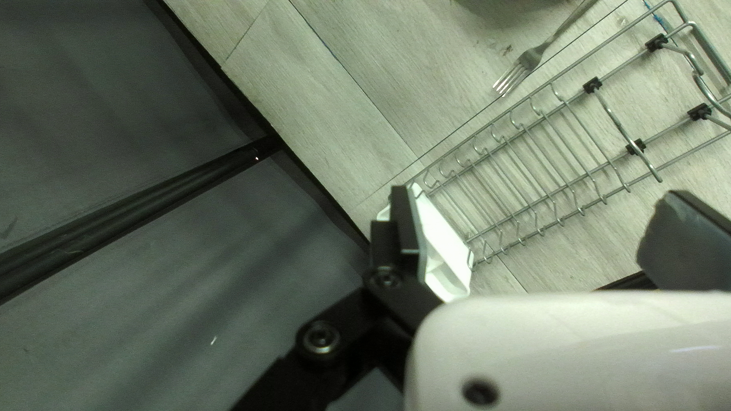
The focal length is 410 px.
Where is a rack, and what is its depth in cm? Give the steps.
Pixel: (521, 177)
Edges: (540, 86), (616, 193)
Apparent span = sqrt((616 - 540)^2 + (193 - 86)^2) = 131 px
Real span: about 16.3 cm
Depth = focal length * real span / apparent span = 410 * 16.3 / 131 = 51.0 cm
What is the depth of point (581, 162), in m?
0.512
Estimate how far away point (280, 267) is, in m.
0.594
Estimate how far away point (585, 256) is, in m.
0.560
